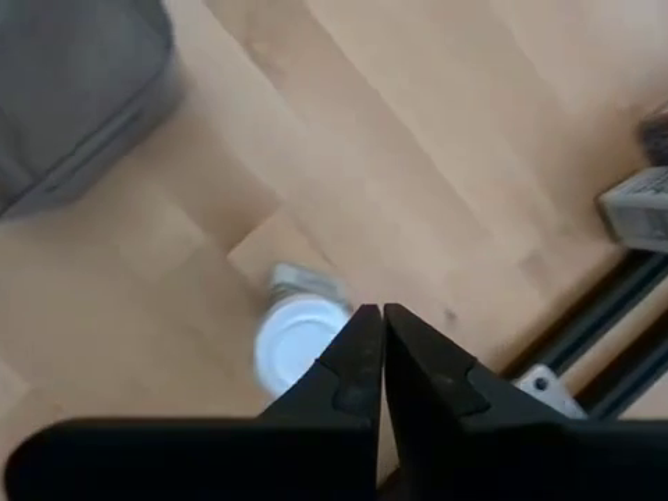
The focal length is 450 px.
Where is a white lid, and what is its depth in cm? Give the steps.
Position in the image: (306, 319)
Edges: (258, 377), (324, 298)
Apparent size = √((324 − 258)² + (377 − 298)²) = 103 px
Real size ≈ 4.2 cm
Distance from the camera = focal length × real size ÷ apparent size = 450 × 4.2 ÷ 103 = 18.3 cm
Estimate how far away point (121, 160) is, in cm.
27.1
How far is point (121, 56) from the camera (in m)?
0.194
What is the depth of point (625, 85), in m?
0.307
